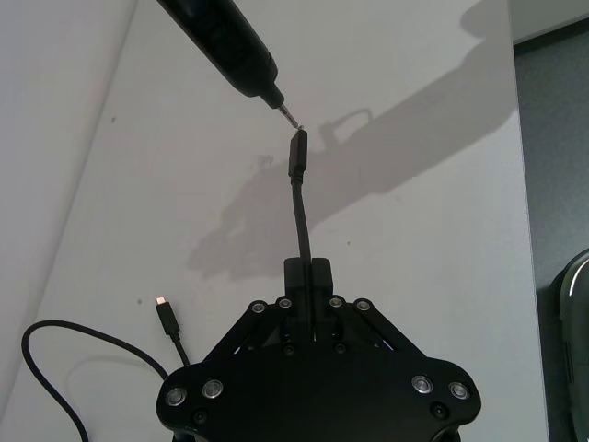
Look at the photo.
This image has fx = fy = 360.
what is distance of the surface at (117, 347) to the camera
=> The camera is 28.7 centimetres from the surface at (117, 347).
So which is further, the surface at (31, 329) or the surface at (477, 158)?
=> The surface at (31, 329) is the farther one.
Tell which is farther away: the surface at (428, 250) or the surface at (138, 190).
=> The more distant is the surface at (138, 190).
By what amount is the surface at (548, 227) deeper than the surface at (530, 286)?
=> Roughly 57.2 centimetres.
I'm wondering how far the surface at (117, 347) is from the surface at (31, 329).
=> The distance is about 10.5 centimetres.
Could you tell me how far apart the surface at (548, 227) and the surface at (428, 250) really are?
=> I get 71.0 centimetres.
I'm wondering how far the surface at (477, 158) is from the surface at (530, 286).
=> Roughly 9.3 centimetres in a straight line.
